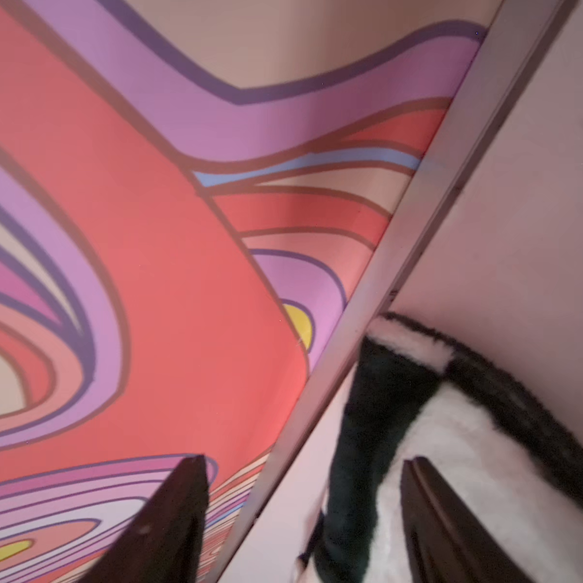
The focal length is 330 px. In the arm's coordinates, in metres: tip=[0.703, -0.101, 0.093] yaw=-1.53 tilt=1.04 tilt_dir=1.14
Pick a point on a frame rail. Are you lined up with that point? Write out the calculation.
Frame rail: pixel (429, 201)
Spot straight below the gripper: (434, 429)
Offset right in the image ≈ -0.020 m
Offset up in the image ≈ 0.084 m
Image right, in the arm's axes = (cos(yaw), sin(yaw)) = (cos(-1.53), sin(-1.53)) = (0.041, -0.999)
Image up, in the arm's axes = (-sin(yaw), cos(yaw)) = (0.999, 0.041)
Move = offset right × image right + offset up × image up = -0.020 × (0.041, -0.999) + 0.084 × (0.999, 0.041) = (0.083, 0.023) m
New position = tip + move = (0.703, -0.101) + (0.083, 0.023) = (0.786, -0.078) m
Length of the move = √(0.083² + 0.023²) = 0.086 m
Lined up (within 0.02 m)? 0.086 ≥ 0.02, so no
